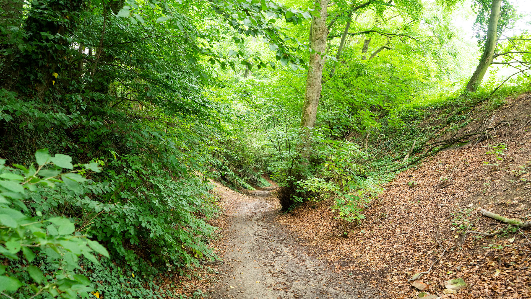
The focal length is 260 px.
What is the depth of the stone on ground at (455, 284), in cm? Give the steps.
Edges: (445, 287), (465, 283)
Physical size ≈ 32.4 cm
Size in the image = √((465 − 445)² + (287 − 283)²) = 20 px
Distance from the camera = focal length × physical size / size in the image = 260 × 32.4 / 20 = 421.2 cm
